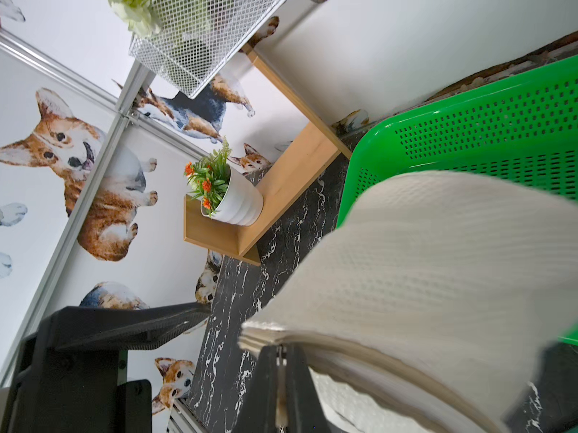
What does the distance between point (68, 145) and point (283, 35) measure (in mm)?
604

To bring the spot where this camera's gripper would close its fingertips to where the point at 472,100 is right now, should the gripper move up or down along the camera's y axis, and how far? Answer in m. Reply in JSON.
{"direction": "up", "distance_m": 0.194}

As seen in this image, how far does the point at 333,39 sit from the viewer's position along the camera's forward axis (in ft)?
1.432

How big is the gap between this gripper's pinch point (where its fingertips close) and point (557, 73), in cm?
39.8

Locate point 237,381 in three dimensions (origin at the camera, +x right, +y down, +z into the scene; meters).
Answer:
(-0.128, 0.375, 0.582)

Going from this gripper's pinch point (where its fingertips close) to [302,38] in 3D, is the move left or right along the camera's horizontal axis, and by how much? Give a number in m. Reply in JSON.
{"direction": "right", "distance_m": 0.026}

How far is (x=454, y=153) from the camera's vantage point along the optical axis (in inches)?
15.71

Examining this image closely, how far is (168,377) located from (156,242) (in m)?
0.393

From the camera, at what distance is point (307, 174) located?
1.795 feet

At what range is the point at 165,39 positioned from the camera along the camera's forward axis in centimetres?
33.4

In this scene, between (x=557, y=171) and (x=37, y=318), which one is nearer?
(x=557, y=171)

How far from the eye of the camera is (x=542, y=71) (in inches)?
11.08

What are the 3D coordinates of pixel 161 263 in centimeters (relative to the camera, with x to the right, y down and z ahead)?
(-40.2, 13.7, 74.7)

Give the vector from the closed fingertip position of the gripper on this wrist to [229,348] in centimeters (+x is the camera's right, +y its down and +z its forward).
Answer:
(-15.9, 27.9, 54.9)

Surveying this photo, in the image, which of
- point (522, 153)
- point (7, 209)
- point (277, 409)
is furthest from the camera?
point (7, 209)

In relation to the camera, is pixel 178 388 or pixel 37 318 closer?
pixel 37 318

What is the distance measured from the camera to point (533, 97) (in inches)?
11.76

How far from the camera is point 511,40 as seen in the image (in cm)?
39.2

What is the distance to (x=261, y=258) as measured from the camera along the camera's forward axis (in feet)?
2.233

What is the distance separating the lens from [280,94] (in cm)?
57.3

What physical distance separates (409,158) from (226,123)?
0.498 metres

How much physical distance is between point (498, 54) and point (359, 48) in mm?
222

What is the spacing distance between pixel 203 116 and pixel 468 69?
0.613 meters

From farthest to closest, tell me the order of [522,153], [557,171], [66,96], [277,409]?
[66,96] > [522,153] > [557,171] > [277,409]

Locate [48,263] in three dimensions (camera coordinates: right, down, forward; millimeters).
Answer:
(-568, 104, 552)

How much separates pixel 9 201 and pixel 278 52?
0.673 meters

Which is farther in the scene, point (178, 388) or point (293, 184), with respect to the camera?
point (178, 388)
